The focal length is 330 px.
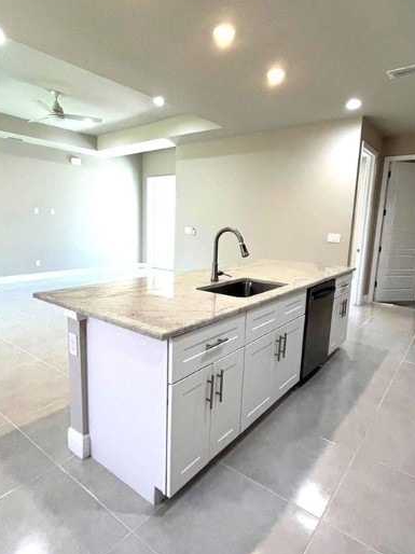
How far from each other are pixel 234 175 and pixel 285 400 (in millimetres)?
3931

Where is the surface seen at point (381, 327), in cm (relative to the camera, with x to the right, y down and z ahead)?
(225, 66, 447)

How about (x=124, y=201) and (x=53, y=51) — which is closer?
(x=53, y=51)

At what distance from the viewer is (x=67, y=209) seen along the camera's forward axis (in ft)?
22.9

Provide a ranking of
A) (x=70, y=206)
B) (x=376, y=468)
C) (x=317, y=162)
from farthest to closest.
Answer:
1. (x=70, y=206)
2. (x=317, y=162)
3. (x=376, y=468)

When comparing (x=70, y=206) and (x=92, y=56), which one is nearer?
(x=92, y=56)

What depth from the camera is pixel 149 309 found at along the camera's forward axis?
1583 mm

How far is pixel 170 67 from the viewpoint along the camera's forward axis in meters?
2.95

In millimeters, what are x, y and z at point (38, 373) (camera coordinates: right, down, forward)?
(-1493, 846, 2764)

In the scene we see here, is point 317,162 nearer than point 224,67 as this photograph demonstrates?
No

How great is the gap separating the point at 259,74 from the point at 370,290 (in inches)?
158

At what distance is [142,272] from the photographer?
26.5 ft

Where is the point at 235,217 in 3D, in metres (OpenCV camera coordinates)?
(0.45, -1.01, 5.56)

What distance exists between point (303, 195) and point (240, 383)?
3.64 m

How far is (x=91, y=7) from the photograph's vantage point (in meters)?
2.07

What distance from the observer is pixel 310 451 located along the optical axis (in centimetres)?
202

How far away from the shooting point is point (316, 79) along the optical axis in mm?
3173

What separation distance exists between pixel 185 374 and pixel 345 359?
2.46m

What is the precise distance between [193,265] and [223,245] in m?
0.77

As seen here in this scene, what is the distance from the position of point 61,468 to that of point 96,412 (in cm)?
37

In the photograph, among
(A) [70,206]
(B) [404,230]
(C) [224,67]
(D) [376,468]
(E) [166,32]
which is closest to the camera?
(D) [376,468]

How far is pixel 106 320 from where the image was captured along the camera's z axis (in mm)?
1445

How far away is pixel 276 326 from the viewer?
7.12ft
